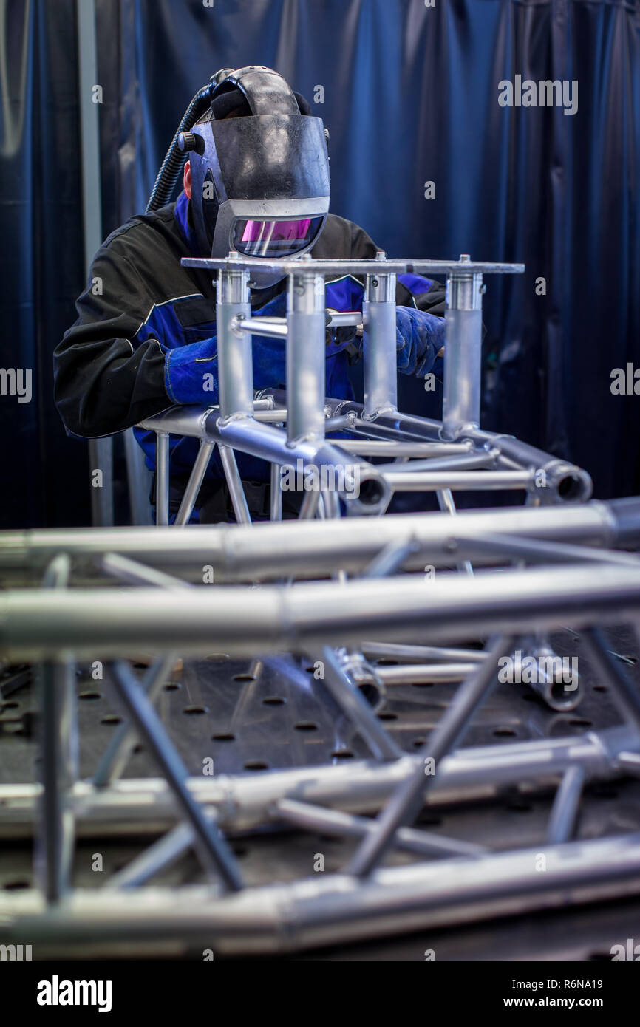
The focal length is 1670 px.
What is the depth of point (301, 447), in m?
2.099
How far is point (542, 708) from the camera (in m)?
2.187
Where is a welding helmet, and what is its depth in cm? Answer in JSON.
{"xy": [257, 171], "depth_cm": 246.5}
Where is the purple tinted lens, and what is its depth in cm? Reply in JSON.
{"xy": [276, 230], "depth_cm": 251.8}
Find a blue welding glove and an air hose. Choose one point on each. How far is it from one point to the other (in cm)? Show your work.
Blue welding glove: pixel (417, 340), depth ≈ 262.3 cm
Air hose: pixel (175, 150), depth ≈ 271.5 cm
Difference across the image ≈ 50.1 cm
Depth difference = 271.5 − 262.3 = 9.2 cm
Total distance = √(difference across the image² + depth difference²) = √(50.1² + 9.2²) = 50.9 cm
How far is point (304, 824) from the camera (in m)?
1.880
